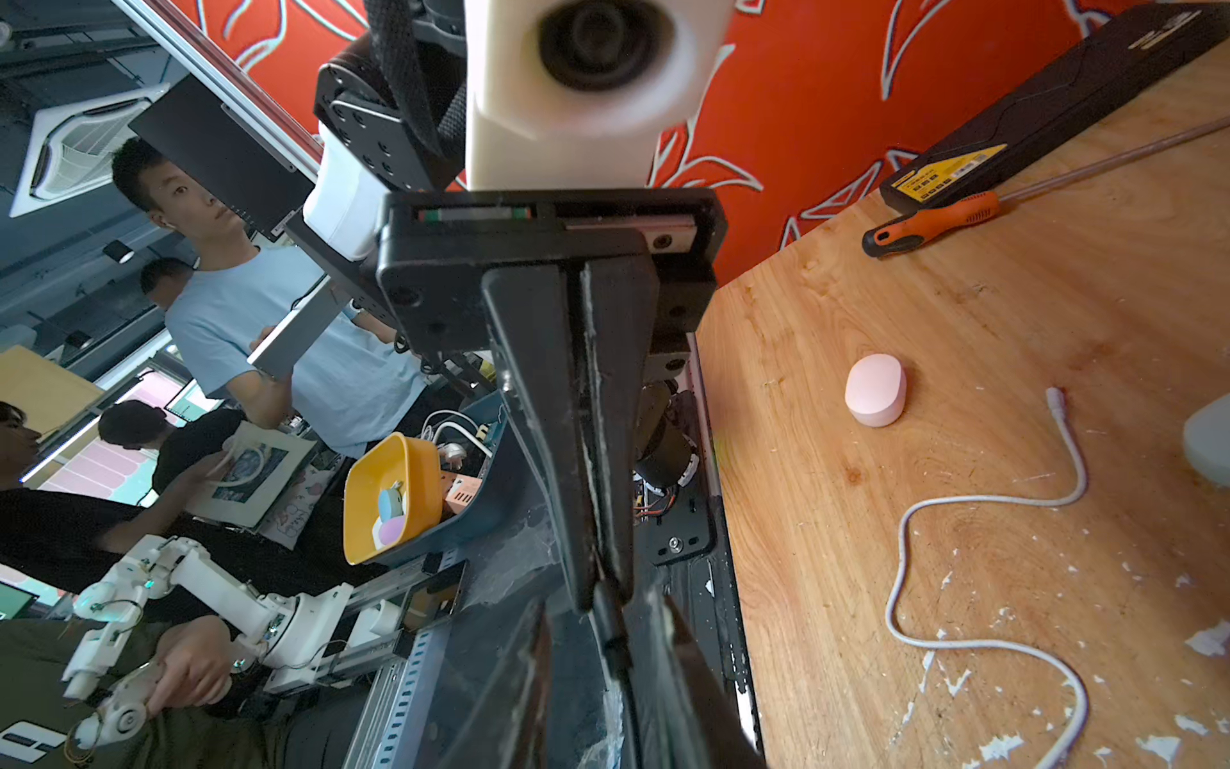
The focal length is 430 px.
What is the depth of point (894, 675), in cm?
26.4
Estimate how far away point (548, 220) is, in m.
0.121
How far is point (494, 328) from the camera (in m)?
0.117
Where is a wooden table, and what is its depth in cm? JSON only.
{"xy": [999, 319], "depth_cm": 35.1}
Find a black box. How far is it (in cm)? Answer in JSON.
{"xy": [1077, 81], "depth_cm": 40.6}
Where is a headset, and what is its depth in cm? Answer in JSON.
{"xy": [876, 390], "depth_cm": 35.7}
